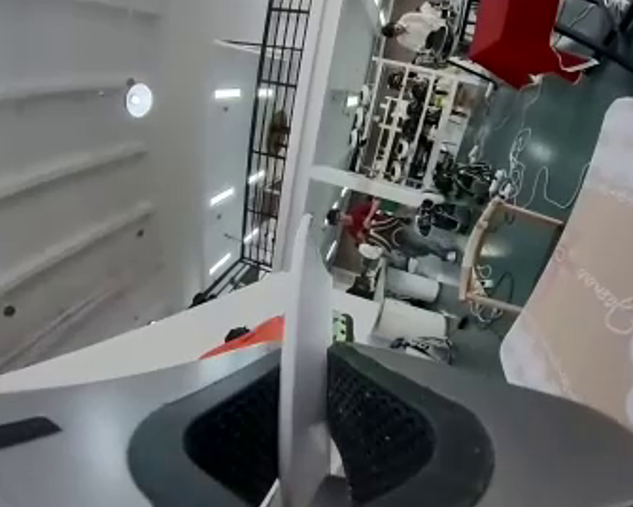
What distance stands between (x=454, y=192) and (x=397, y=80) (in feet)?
6.532

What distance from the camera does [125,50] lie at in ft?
12.495

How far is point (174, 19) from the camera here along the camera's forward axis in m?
4.099

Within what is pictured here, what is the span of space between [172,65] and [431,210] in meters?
5.542

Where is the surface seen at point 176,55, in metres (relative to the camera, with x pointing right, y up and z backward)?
(-2.818, 3.805, -4.504)

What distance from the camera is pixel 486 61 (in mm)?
1157

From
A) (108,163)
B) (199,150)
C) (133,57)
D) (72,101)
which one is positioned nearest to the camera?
(72,101)

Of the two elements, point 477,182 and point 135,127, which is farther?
point 135,127

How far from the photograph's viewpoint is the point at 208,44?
4.314 metres

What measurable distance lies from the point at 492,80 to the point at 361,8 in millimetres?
3250

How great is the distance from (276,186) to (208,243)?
3199mm

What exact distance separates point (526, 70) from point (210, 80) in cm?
577.9

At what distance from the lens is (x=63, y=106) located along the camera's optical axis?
3.441 metres

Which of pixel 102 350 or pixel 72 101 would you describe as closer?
pixel 102 350

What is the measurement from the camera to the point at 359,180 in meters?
4.494

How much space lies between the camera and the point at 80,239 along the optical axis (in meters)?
4.774

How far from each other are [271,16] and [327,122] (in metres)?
2.066

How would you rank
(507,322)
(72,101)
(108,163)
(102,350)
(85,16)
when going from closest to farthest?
1. (507,322)
2. (102,350)
3. (85,16)
4. (72,101)
5. (108,163)

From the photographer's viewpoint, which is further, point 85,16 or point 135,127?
point 135,127

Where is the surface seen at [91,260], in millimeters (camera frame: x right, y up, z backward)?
(-4717, -288, -5209)

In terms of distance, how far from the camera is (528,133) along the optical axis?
5.894ft

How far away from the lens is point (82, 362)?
2.259 meters

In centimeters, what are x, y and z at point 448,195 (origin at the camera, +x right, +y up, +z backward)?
(168.7, 69.9, -339.7)
